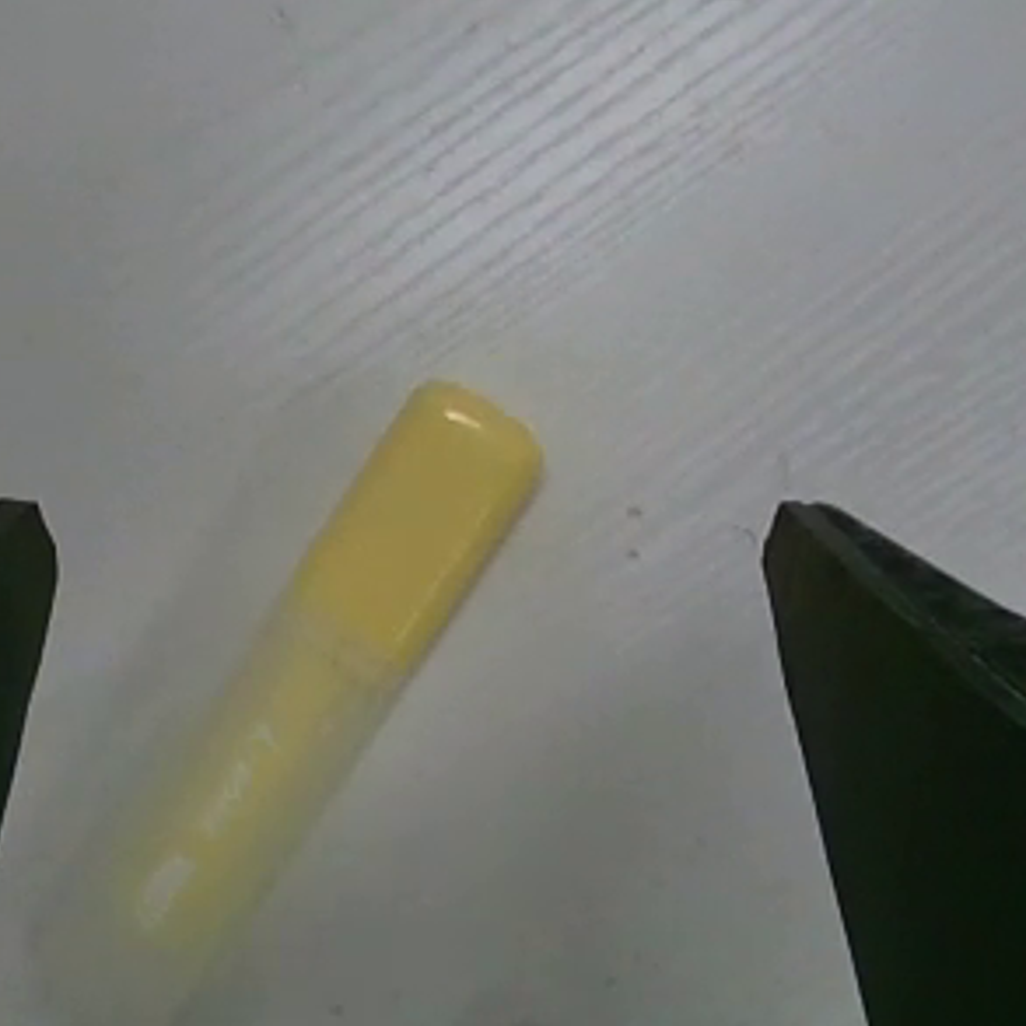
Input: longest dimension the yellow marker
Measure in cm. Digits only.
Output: 12.2
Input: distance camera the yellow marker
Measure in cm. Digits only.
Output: 21.2
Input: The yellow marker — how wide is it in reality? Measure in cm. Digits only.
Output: 2.5
